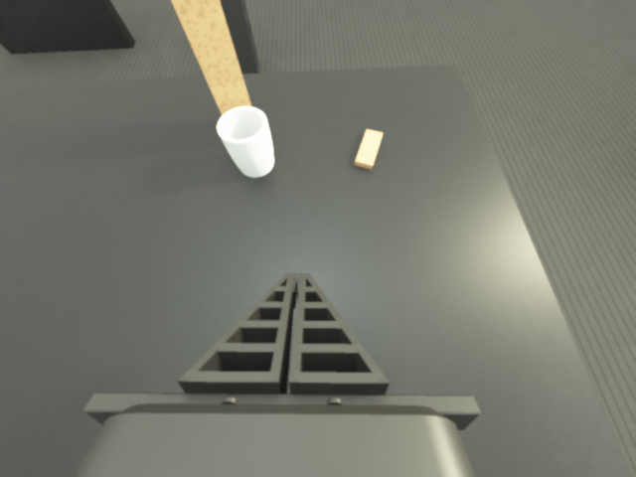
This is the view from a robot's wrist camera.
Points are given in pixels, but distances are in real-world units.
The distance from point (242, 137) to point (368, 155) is 14.0 centimetres.
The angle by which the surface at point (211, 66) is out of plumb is 0 degrees.
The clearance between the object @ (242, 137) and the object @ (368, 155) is 9.1 centimetres.
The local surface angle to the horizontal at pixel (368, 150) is 0 degrees.
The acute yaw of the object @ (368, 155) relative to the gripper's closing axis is 72 degrees.
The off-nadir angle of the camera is 24 degrees.
